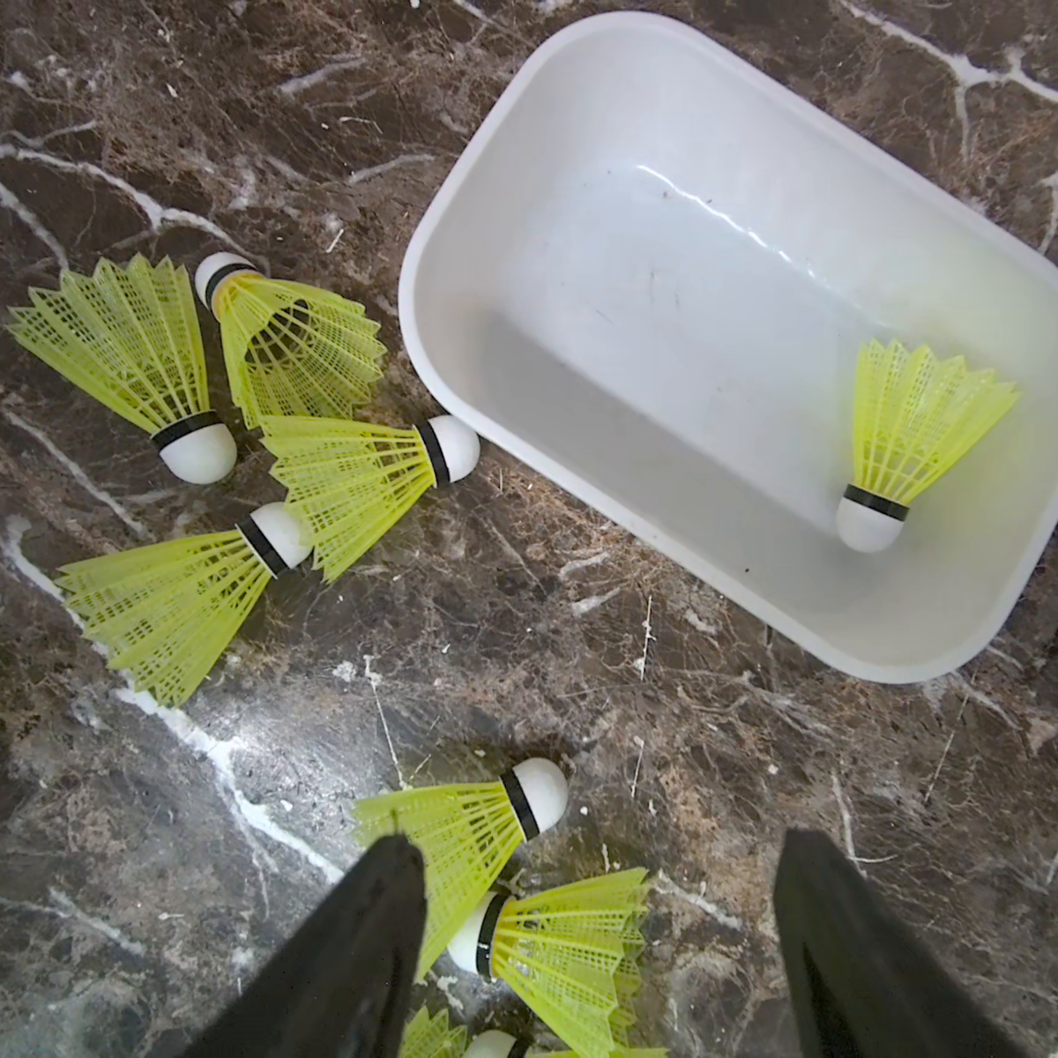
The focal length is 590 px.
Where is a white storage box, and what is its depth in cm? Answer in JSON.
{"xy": [671, 244], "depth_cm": 27.9}
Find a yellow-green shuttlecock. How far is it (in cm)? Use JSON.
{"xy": [160, 600], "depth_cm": 21.5}
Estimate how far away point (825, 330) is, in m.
0.278
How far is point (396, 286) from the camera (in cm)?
27.6
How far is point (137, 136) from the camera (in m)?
0.277
